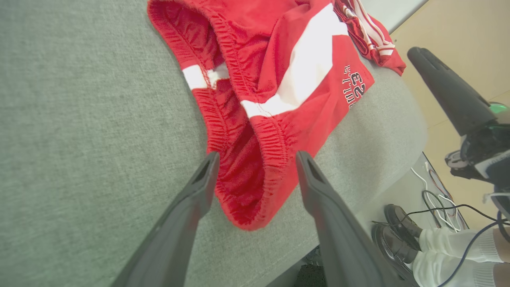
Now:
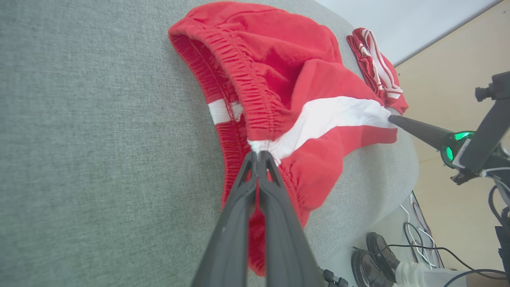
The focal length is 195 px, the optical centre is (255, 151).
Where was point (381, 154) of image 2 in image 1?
[381, 114]
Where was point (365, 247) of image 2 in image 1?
[384, 220]
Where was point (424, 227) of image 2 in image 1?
[443, 193]
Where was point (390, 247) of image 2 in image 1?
[410, 215]
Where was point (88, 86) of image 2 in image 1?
[48, 66]
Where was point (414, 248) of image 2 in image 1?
[435, 213]
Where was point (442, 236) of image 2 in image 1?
[463, 200]
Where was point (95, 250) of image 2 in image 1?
[72, 225]
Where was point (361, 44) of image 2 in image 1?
[344, 6]
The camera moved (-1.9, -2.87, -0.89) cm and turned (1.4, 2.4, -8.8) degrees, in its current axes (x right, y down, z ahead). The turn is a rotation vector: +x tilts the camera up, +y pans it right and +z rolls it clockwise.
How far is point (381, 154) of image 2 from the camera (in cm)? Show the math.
In image 1: (381, 114)
Lens distortion: small
With the camera's turn undone = (381, 114) rotated by (-1.4, -2.4, 8.8) degrees = (373, 138)
Shift in y = 138 - 154 = -16 px
Pixels from centre = 138 - 151 = -13 px
Depth = (focal length * move down - pixels from centre * move ahead) / shift = (195 * (-2.87) - (-13) * (-0.89)) / (-16) = (-559.65 - 11.57) / (-16) = -571.22 / (-16) = 35.7 cm
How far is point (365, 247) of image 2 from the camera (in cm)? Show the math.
In image 1: (384, 220)
Lens distortion: small
With the camera's turn undone = (384, 220) rotated by (-1.4, -2.4, 8.8) degrees = (362, 242)
Shift in y = 242 - 247 = -5 px, too small to triangulate
Depth ~ 80.9 cm
